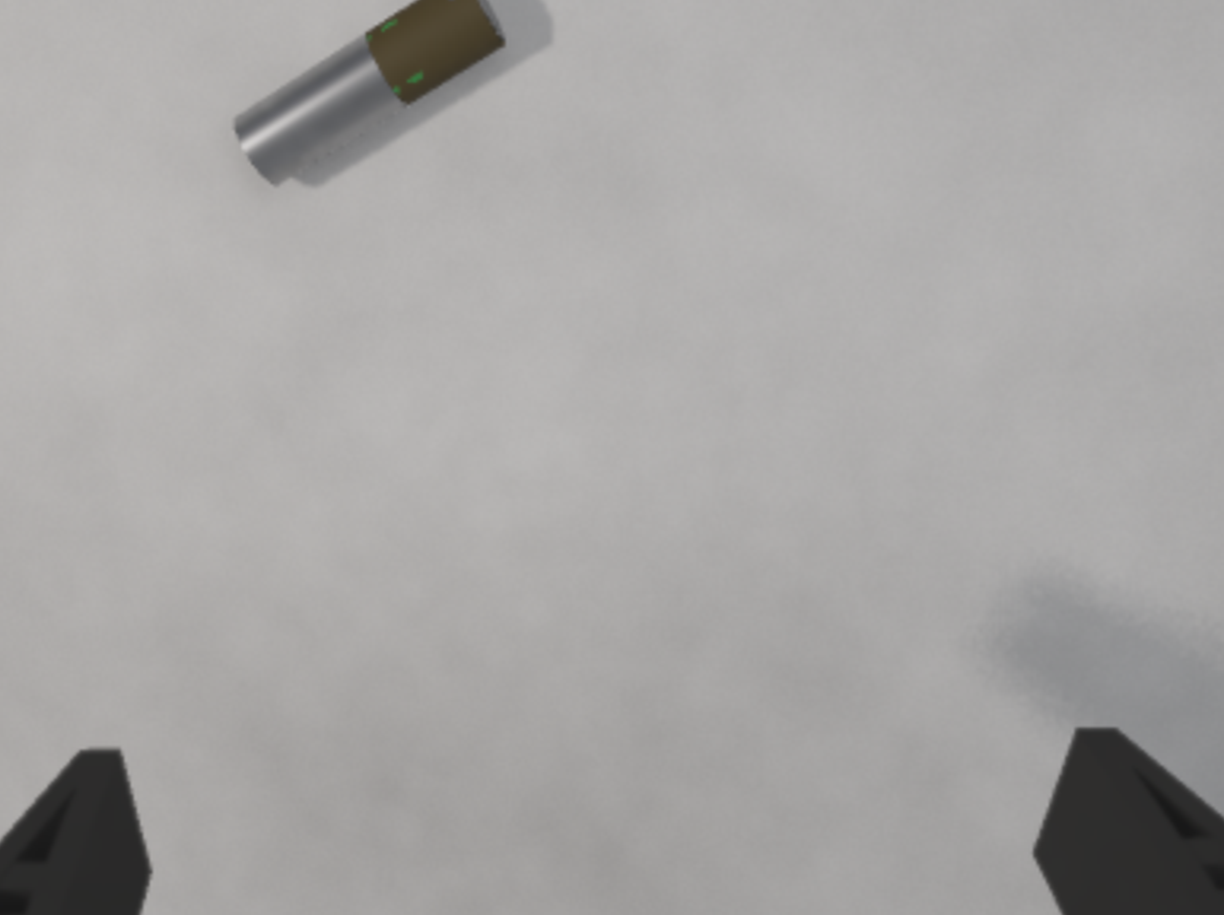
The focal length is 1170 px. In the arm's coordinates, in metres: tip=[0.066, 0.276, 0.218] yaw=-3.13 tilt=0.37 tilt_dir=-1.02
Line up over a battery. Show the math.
Battery: at (370, 77)
Spot straight below the gripper: (659, 488)
Gap right in the picture ~ -0.051 m
Gap up in the picture ~ 0.076 m
Picture right, in the arm's axes = (cos(yaw), sin(yaw)) = (cos(-3.13), sin(-3.13)) = (-1.000, -0.012)
Picture up, in the arm's axes = (-sin(yaw), cos(yaw)) = (0.012, -1.000)
Move = gap right * picture right + gap up * picture up = -0.051 * (-1.000, -0.012) + 0.076 * (0.012, -1.000) = (0.052, -0.075) m
Target = tip + move = (0.066, 0.276) + (0.052, -0.075) = (0.118, 0.201) m
Distance to move = sqrt(0.052**2 + (-0.075)**2) = 0.091 m
Lined up before moving (within 0.02 m)? 0.091 >= 0.02, so no
